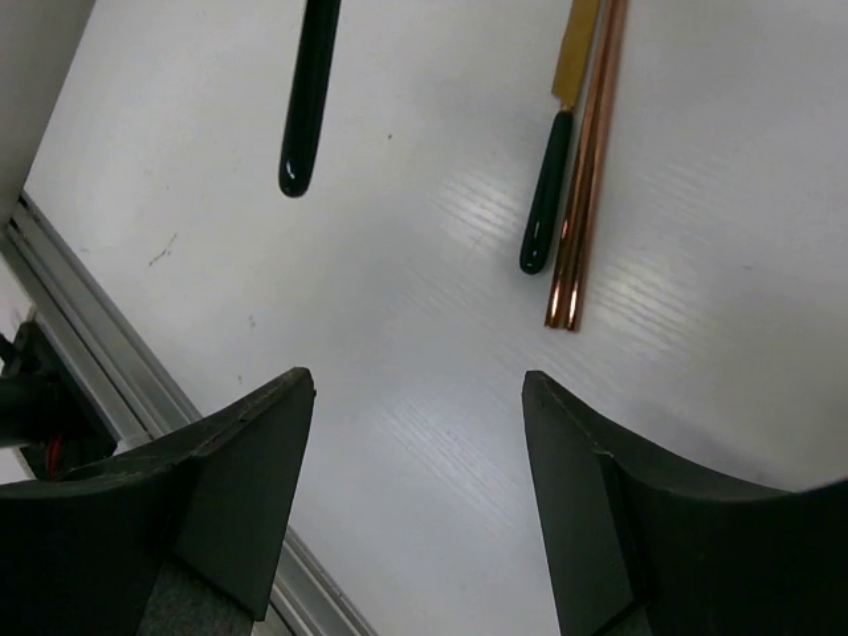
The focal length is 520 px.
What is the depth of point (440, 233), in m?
0.291
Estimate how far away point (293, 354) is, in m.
0.338
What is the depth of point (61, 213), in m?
0.514
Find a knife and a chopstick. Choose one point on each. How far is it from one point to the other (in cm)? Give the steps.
Knife: at (308, 98), depth: about 16.6 cm
Chopstick: at (566, 297), depth: about 25.0 cm
Difference across the image: about 12.0 cm
Depth difference = 25.0 - 16.6 = 8.4 cm
Total distance = sqrt(difference across the image^2 + depth difference^2) = sqrt(12.0^2 + 8.4^2) = 14.6 cm
